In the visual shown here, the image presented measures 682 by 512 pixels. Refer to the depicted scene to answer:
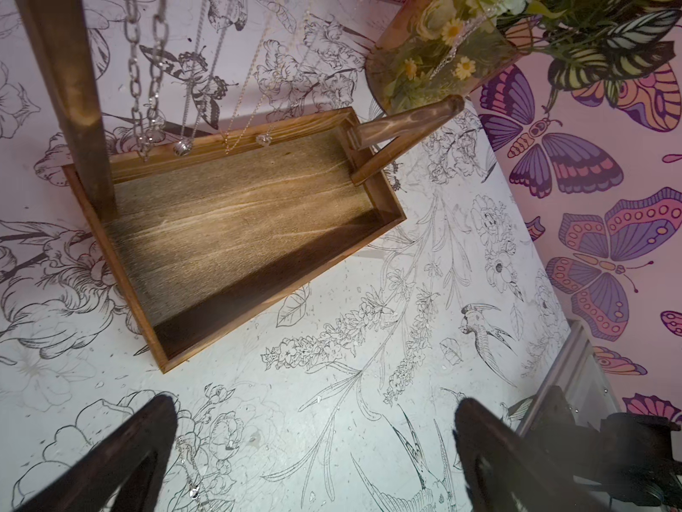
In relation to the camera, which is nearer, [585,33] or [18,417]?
[18,417]

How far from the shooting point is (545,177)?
644 mm

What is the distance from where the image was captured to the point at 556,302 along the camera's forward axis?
64.8 centimetres

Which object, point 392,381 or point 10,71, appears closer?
point 10,71

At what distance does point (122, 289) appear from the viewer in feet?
0.602

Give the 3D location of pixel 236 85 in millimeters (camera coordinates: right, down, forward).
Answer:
(-120, -182, 313)

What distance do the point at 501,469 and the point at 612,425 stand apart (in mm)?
476

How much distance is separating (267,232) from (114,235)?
0.427 ft

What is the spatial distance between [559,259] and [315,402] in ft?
2.120

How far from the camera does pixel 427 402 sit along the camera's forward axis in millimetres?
372

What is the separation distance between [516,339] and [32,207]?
64.3 centimetres

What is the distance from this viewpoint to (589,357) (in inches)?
25.98

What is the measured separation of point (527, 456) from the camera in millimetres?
76

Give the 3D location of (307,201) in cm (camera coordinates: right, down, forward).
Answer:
(-4.1, -5.9, 33.1)

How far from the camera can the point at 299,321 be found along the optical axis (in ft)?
0.969

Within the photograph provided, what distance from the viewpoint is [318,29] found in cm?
41.5

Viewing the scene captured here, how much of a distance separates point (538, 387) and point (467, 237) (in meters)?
0.270

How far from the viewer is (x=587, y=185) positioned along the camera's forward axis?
0.601 m

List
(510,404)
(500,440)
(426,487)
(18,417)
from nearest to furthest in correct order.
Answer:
(500,440) → (18,417) → (426,487) → (510,404)

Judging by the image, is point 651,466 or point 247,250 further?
point 651,466

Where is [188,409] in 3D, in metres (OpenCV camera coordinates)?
(-0.123, 0.115, 0.222)

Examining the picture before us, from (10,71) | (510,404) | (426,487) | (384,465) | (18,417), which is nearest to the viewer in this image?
(18,417)

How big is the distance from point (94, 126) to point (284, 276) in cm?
19.5
